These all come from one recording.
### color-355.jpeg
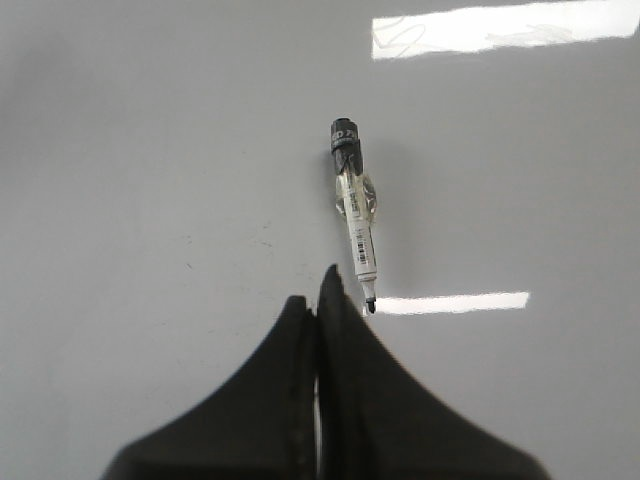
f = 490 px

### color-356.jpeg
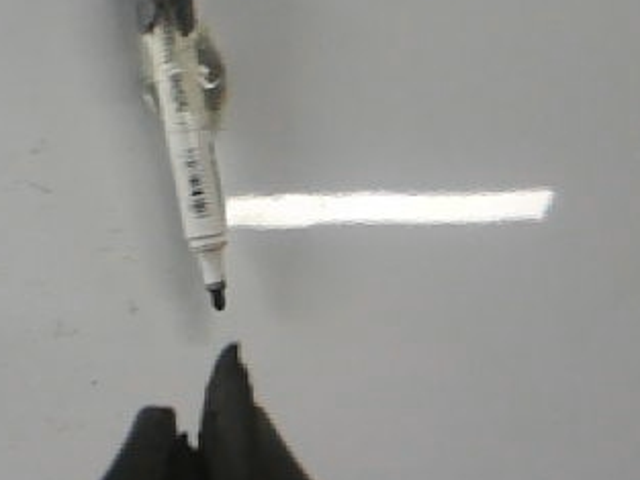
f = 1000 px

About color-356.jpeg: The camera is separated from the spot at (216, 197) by 0.34 meters.
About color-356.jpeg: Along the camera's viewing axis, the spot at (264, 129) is 0.36 meters out.
